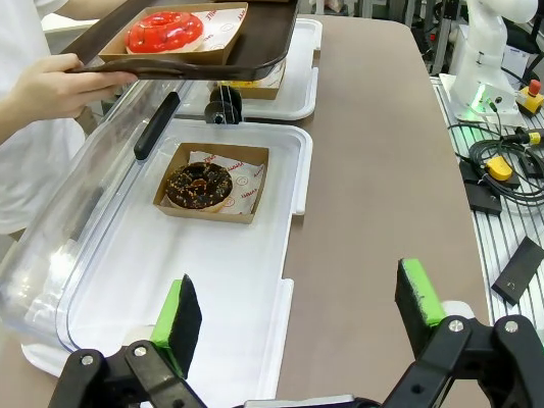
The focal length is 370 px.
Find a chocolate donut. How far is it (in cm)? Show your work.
Location: (198, 186)
Edges: (167, 183), (230, 189)
Size in pixels = √((230 - 167)² + (189 - 183)²) = 63 px
Physical size ≈ 9.1 cm
Depth = focal length · physical size / size in pixels = 370 · 9.1 / 63 = 53.4 cm
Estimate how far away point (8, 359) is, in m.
0.34
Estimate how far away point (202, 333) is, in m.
0.38
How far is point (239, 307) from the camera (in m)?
0.40
